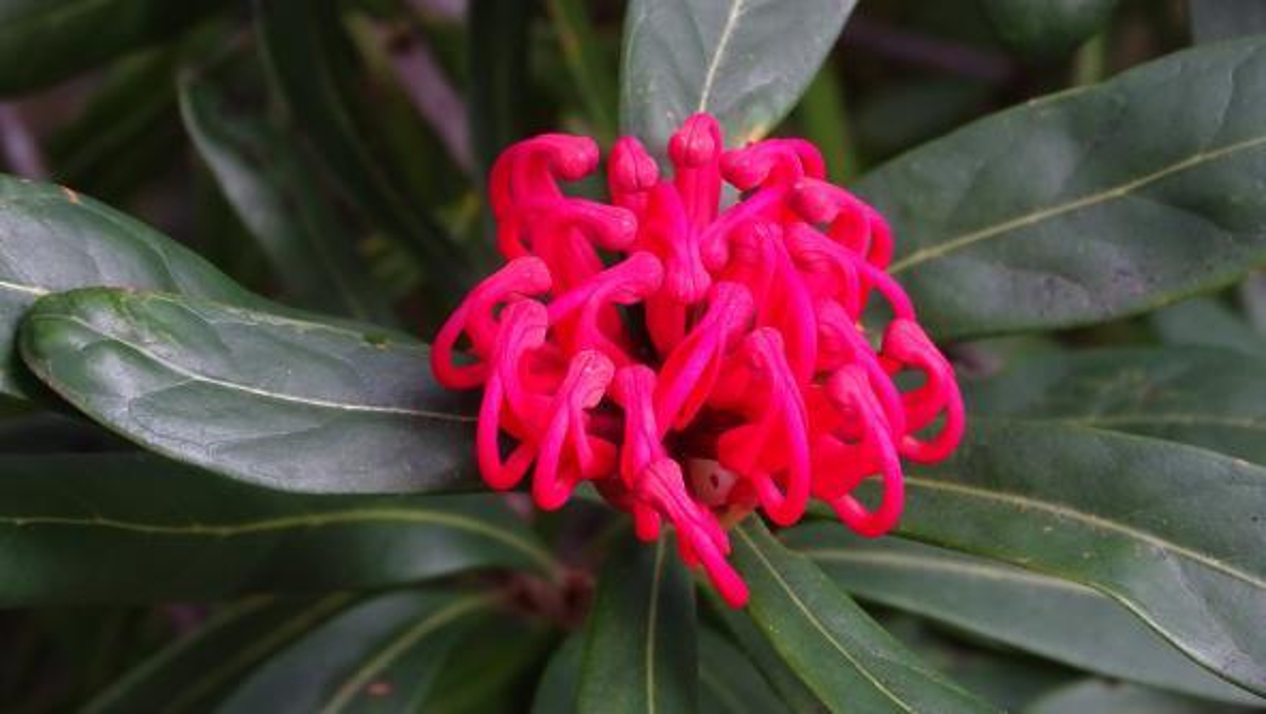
The camera sees the green leaf at column 1008, row 606 at a depth of 34.8 cm.
Relative to the camera, the surface at column 1209, row 529 sits at a depth of 28.2 cm.
The distance separating the green leaf at column 1008, row 606 and the surface at column 1016, row 127 is roughly 7.3 cm.
